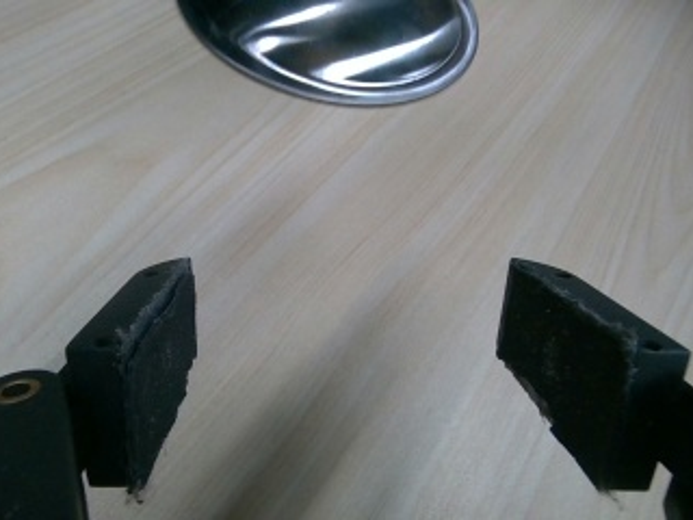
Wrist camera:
Does pixel (451, 102) or pixel (384, 397) sit farther from the camera? Format: JSON -> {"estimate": "pixel (451, 102)"}
Give me the range from the camera to pixel (40, 180). [centimetres] A rough figure will do. Format: JSON -> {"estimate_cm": 15}
How far into the scene is pixel (172, 252), counting from the camera? [centimetres] A rough figure will do. Format: JSON -> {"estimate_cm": 15}
Where along the depth axis is pixel (393, 308), counting from the camera? [centimetres] A rough figure will do. Format: JSON -> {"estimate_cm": 16}
If you measured straight from pixel (393, 308) to pixel (40, 180) with a ruler, what would you get? [centimetres] A rough figure will do. Format: JSON -> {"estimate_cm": 12}
distance camera pixel (438, 358)
[centimetres] A rough figure will do. Format: JSON -> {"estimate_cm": 15}
Work out how far pixel (265, 222) is from the camera's viewpoint. [centimetres] A rough figure will do. Format: JSON -> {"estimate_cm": 16}
